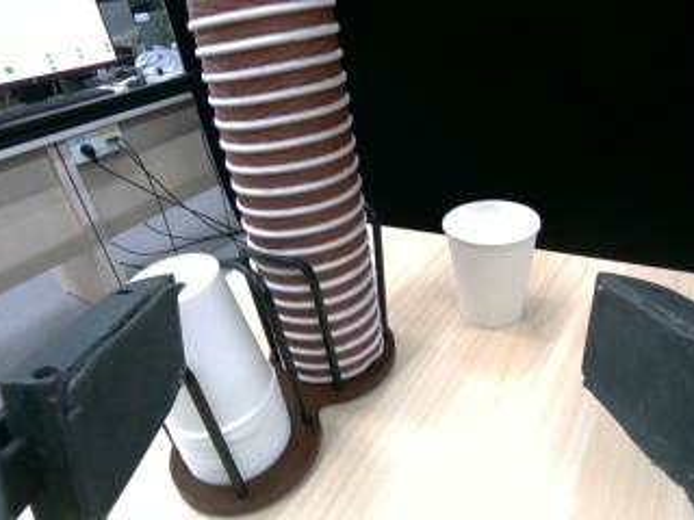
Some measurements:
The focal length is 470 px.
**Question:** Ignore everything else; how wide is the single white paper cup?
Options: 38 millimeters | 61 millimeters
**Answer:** 61 millimeters

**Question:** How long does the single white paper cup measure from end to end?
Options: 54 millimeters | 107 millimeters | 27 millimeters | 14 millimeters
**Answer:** 107 millimeters

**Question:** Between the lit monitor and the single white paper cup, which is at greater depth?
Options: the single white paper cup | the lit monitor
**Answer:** the lit monitor

